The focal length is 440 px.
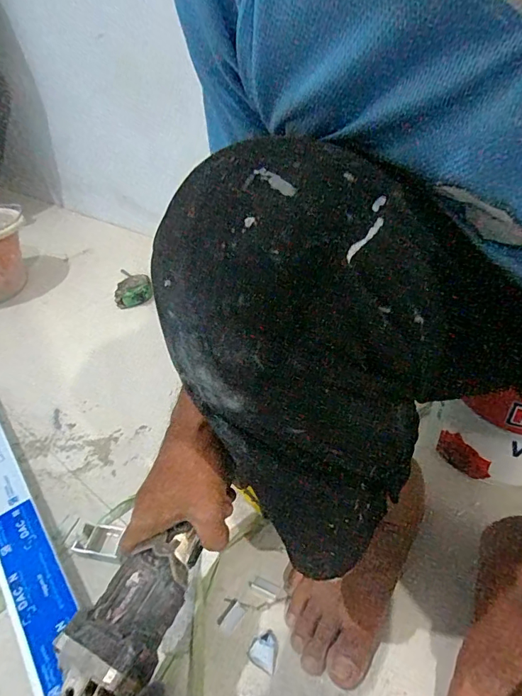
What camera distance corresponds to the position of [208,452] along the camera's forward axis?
0.386 metres

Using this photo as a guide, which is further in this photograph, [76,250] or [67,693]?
[76,250]

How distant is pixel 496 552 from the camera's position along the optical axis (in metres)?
0.441

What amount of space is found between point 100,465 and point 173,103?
0.934 meters

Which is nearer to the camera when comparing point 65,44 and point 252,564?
point 252,564

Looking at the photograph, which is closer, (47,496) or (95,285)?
(47,496)

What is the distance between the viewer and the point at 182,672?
0.436 m

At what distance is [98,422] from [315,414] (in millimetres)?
480

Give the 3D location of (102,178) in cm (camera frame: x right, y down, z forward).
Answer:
(-47.1, -50.5, 129.5)

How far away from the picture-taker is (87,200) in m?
1.351

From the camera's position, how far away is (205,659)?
0.440 metres

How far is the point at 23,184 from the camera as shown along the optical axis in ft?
4.624

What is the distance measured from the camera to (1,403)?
0.752 meters

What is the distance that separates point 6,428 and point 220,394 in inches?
24.99

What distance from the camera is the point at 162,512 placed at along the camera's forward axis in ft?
1.279

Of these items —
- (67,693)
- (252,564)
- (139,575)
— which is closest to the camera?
(67,693)

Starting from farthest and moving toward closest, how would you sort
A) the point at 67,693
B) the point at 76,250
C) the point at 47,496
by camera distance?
the point at 76,250, the point at 47,496, the point at 67,693

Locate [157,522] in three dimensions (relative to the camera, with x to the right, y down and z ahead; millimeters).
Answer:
(-94, 158, 393)

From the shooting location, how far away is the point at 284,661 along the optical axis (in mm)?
439

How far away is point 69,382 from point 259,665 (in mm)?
565

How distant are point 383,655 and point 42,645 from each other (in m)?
0.341

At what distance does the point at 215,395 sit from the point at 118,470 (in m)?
0.483

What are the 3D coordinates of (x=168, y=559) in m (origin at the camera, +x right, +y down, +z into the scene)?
(-0.080, 0.182, 0.375)
